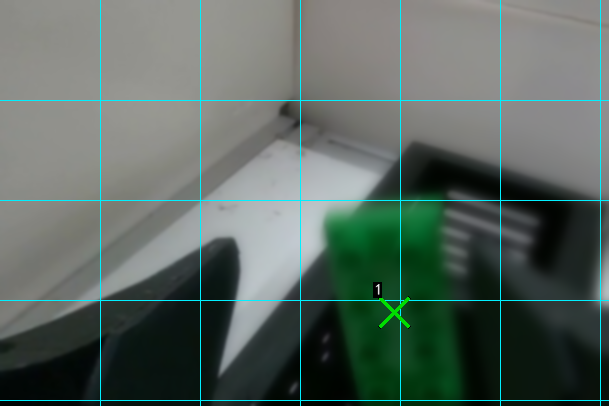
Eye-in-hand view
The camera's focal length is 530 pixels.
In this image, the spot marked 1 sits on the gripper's right.
